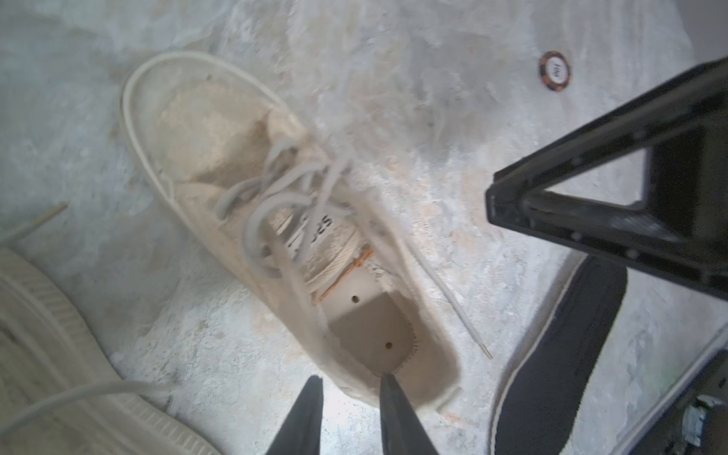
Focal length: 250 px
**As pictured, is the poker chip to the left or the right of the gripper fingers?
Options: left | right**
right

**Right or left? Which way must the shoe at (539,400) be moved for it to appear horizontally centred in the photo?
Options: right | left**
left

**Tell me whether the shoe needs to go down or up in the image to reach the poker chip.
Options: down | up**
up

